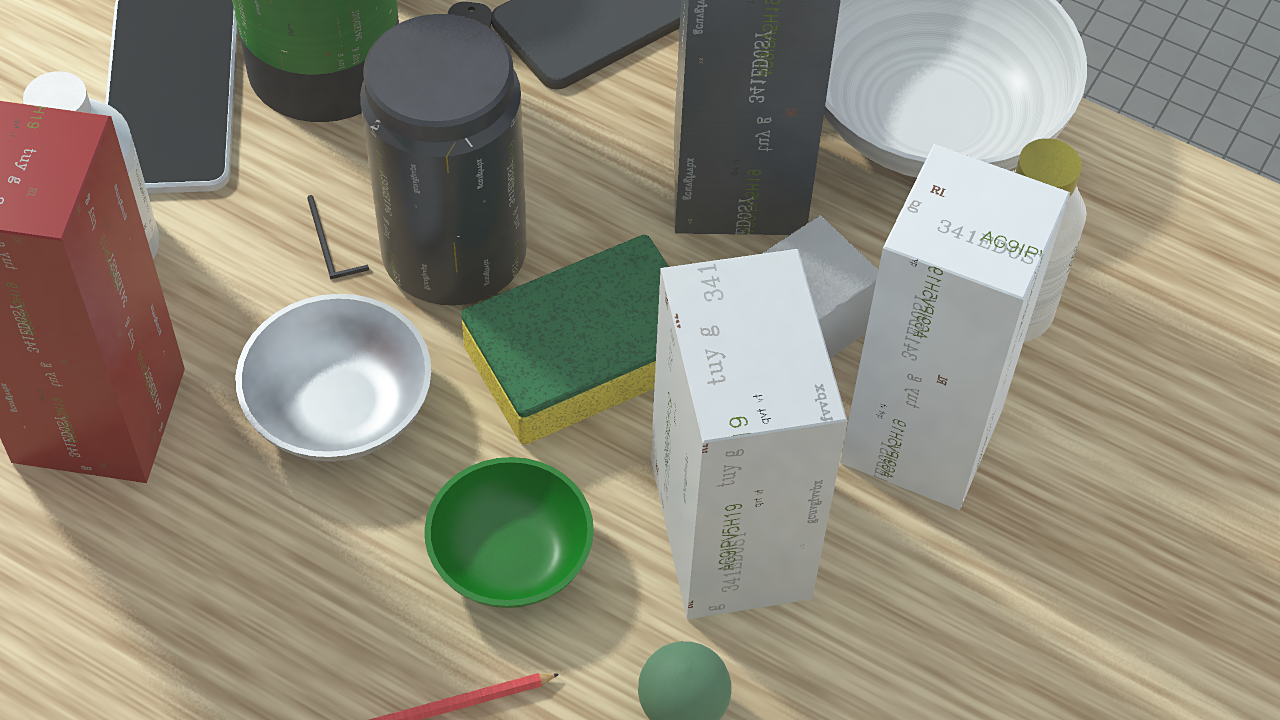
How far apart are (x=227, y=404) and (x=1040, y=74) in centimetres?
48.1

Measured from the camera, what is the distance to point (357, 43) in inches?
44.12

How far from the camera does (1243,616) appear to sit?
39.59 inches

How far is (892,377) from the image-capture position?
3.179ft

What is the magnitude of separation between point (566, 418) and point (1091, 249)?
30.4cm

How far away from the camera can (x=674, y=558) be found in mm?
1010

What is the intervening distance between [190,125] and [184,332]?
0.132 m

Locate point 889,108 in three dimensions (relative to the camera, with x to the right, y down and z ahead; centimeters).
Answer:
(14.0, -14.1, 117.1)

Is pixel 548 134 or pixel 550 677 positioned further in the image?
pixel 548 134

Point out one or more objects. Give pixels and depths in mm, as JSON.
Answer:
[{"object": "bowl", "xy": [952, 78], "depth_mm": 1185}, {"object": "box", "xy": [949, 322], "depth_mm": 917}]

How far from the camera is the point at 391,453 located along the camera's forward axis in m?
1.045

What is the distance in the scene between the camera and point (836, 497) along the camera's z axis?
1.037 meters

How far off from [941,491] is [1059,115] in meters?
0.240

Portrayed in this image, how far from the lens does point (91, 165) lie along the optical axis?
888 mm

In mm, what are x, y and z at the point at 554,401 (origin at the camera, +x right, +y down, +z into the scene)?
(-42, 20, 1028)

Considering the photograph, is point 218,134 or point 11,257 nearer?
point 11,257

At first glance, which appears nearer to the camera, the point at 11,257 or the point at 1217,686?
the point at 11,257

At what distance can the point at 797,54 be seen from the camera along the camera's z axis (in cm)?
100.5
